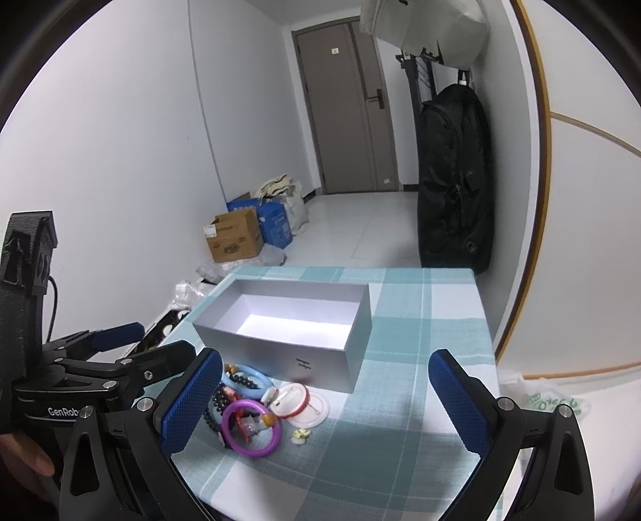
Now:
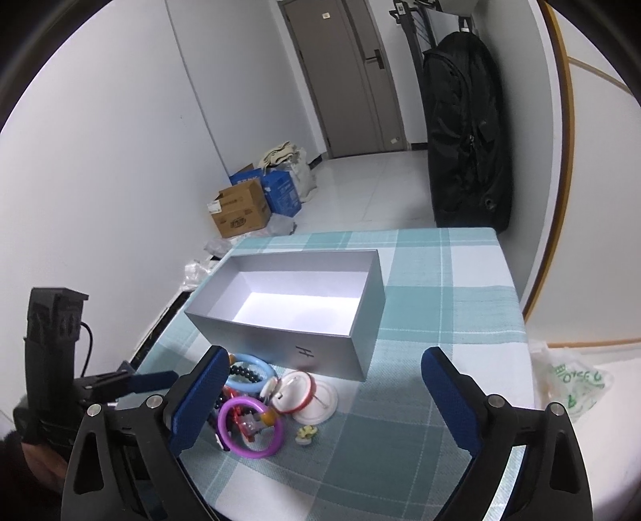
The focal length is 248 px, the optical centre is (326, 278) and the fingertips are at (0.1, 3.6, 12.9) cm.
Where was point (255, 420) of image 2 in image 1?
[255, 422]
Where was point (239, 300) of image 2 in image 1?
[240, 319]
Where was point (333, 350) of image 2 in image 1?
[328, 364]
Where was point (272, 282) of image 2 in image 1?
[270, 306]
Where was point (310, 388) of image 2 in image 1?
[305, 397]
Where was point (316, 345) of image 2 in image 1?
[314, 358]
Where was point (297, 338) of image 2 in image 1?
[297, 351]
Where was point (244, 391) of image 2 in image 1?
[246, 396]
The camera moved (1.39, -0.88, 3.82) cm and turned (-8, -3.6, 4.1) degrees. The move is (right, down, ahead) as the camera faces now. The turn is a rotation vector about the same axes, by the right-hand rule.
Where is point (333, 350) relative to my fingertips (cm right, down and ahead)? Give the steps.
Match in image 1: (328, 364)
Lens distortion: small
With the camera's turn undone = (328, 364) rotated by (8, 3.6, -4.1) degrees = (348, 326)
Shift in y = 326 - 350 = -24 px
Pixels from centre = 326 - 278 = 48 px
Depth = (focal length * move down - pixels from centre * move ahead) / shift = (248 * (-0.88) - 48 * 3.82) / (-24) = (-218.24 - 183.36) / (-24) = -401.6 / (-24) = 16.7 cm
Right of the camera ~ 0.5 cm
Down from the camera ~ 5.0 cm
Offset = (right, down, depth) - fingertips = (0.5, 5.0, 16.7) - (0.1, 3.6, 12.9) = (0.4, 1.4, 3.8) cm
Between the fingers? no
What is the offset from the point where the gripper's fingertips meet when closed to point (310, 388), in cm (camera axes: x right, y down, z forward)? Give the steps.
Match in image 1: (305, 397)
Lens distortion: too large to triangulate
Depth ~ 18.6 cm
Right of the camera ~ -1.3 cm
Down from the camera ~ 8.9 cm
Offset = (right, down, depth) - fingertips = (-1.3, 8.9, 18.6) - (0.1, 3.6, 12.9) = (-1.4, 5.3, 5.7) cm
Between the fingers? no
